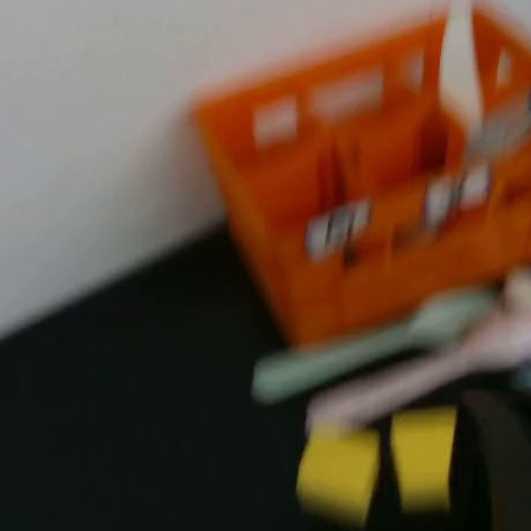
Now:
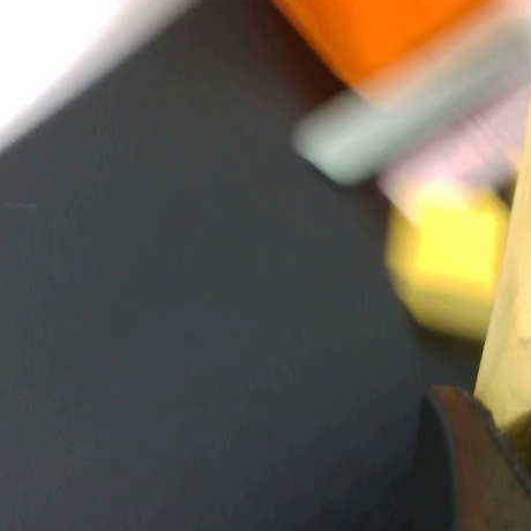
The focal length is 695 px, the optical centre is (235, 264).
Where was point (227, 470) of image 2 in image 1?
out of view
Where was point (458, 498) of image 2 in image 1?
on the gripper
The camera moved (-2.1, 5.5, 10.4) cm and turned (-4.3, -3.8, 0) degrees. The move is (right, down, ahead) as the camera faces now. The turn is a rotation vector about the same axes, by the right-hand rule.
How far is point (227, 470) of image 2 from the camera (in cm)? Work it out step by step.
In image 1: out of view, so can't triangulate
Depth ~ 29.3 cm
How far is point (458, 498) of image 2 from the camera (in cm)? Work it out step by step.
In image 1: it moves with the camera, so can't triangulate
Depth ~ 7.8 cm
